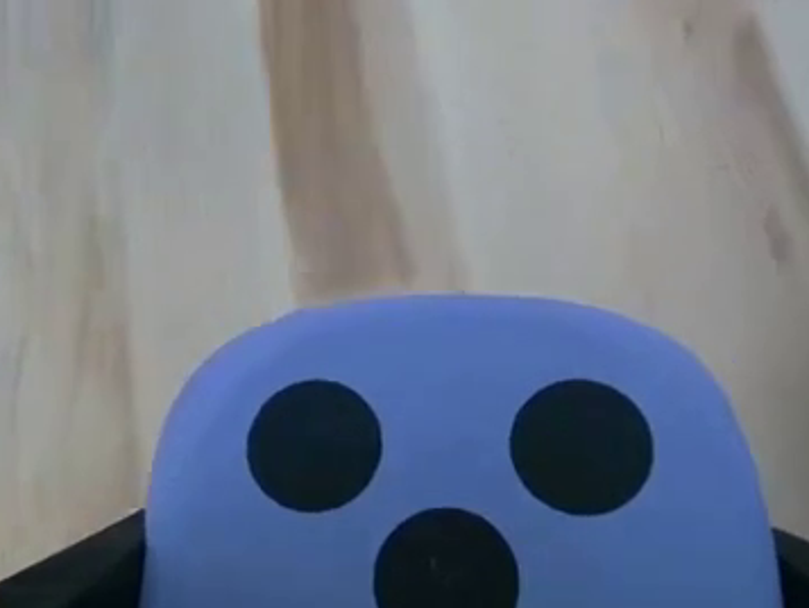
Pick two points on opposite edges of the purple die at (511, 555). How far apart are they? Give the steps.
Physical size ~ 7.1 cm
Opposite edges: (148, 555), (773, 555)
Size in the image = 773 - 148 = 625 px
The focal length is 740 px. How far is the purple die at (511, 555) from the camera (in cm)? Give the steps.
Distance from the camera = focal length * physical size / size in the image = 740 * 7.1 / 625 = 8.4 cm
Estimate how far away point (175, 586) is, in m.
0.08
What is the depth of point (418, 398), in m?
0.09
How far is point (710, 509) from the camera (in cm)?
8.2
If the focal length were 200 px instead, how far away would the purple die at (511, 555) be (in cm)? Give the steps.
Distance from the camera = focal length * physical size / size in the image = 200 * 7.1 / 625 = 2.3 cm
